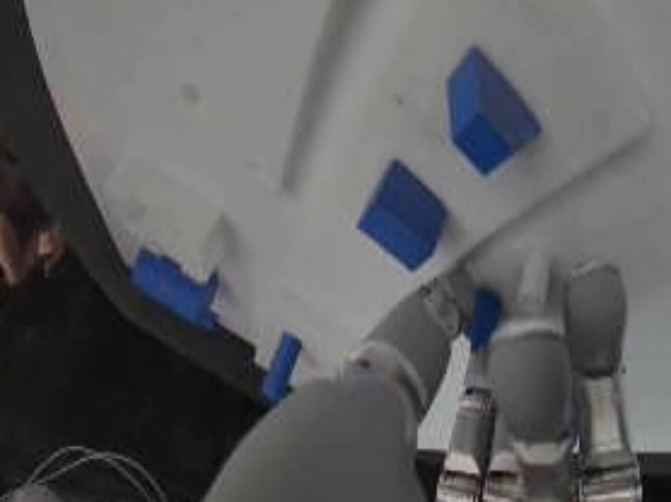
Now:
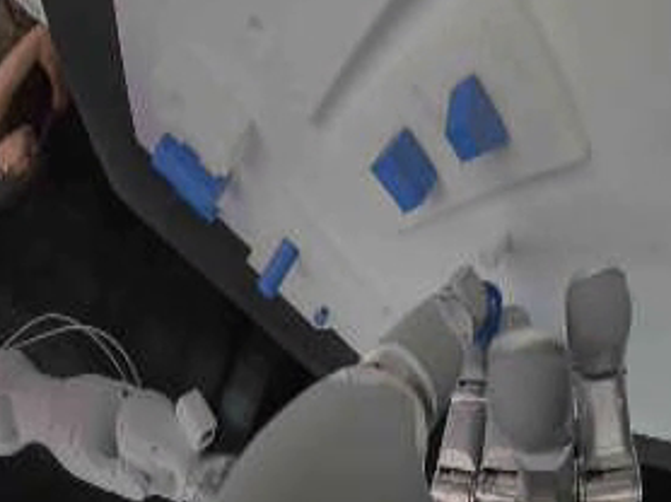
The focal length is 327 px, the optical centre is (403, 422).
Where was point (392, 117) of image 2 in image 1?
[375, 150]
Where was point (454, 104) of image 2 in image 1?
[456, 99]
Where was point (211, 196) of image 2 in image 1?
[201, 304]
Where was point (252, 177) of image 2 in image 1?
[237, 272]
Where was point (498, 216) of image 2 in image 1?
[533, 241]
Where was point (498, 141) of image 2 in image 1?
[525, 133]
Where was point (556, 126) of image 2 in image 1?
[604, 90]
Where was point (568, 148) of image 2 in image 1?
[625, 117]
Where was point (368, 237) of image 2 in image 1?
[375, 310]
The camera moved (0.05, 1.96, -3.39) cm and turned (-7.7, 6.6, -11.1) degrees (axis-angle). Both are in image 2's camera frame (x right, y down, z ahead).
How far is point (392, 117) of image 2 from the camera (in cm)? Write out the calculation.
In image 1: (375, 150)
Lens distortion: too large to triangulate
Depth: about 10.7 cm
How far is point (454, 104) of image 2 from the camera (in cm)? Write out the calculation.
In image 1: (456, 99)
Lens distortion: too large to triangulate
Depth: about 8.2 cm
